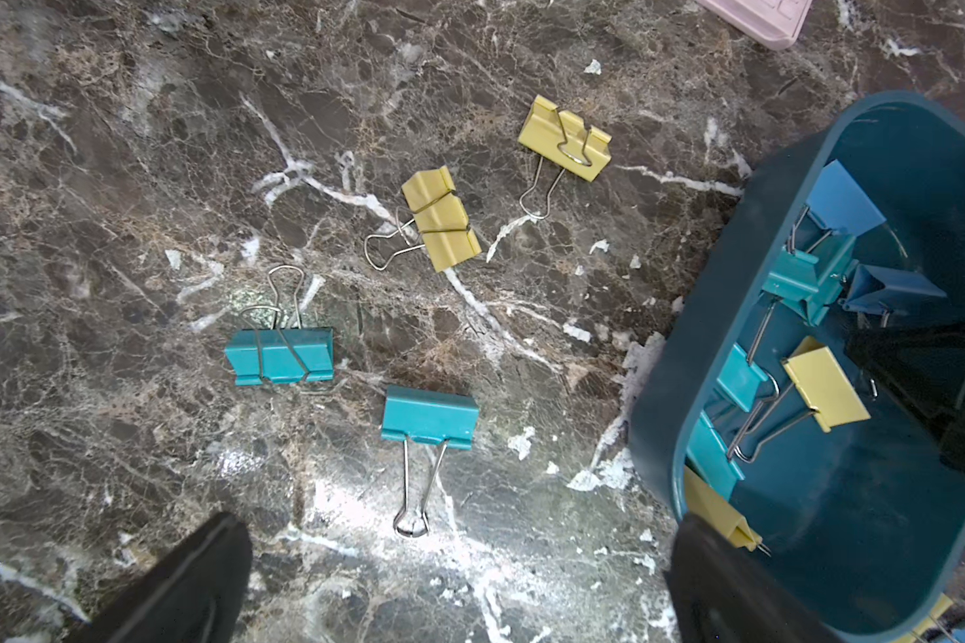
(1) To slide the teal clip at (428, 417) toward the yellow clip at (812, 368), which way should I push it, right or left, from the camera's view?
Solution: right
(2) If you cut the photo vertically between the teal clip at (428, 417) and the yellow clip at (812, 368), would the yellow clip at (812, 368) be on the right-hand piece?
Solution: yes
